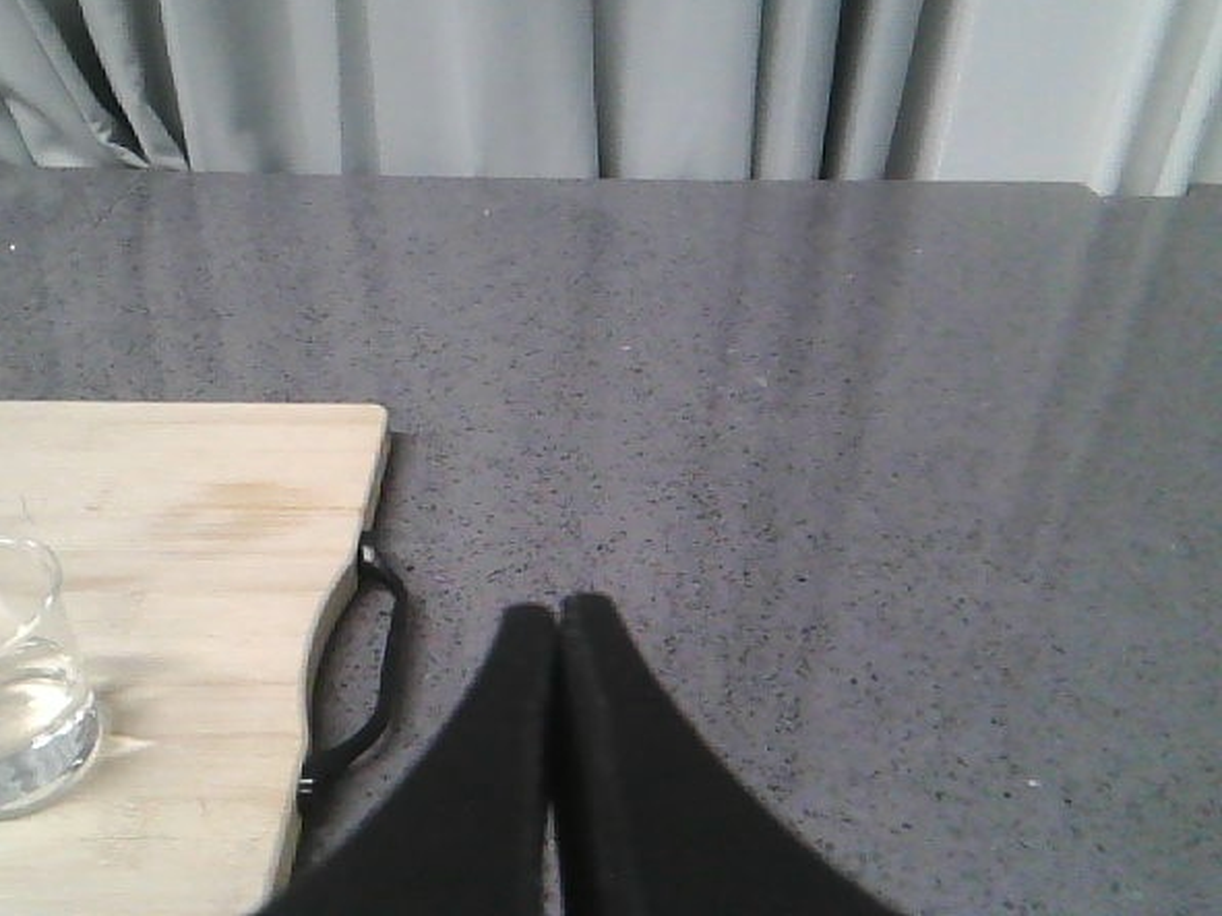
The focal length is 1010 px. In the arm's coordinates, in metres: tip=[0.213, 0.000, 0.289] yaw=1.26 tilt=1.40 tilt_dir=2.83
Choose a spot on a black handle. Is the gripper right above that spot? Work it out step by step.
Black handle: at (356, 677)
Going straight down, the gripper lands: below the picture
Error right in the picture: about -0.075 m
Error up in the picture: about 0.162 m
Picture right, in the arm's axes = (cos(yaw), sin(yaw)) = (cos(1.26), sin(1.26)) = (0.306, 0.952)
Picture up, in the arm's axes = (-sin(yaw), cos(yaw)) = (-0.952, 0.306)
Move = error right * picture right + error up * picture up = -0.075 * (0.306, 0.952) + 0.162 * (-0.952, 0.306) = (-0.177, -0.022) m
New position = tip + move = (0.213, 0.000) + (-0.177, -0.022) = (0.036, -0.022) m
Length of the move = sqrt((-0.177)^2 + (-0.022)^2) = 0.178 m
Lined up (within 0.02 m)? 0.178 >= 0.02, so no
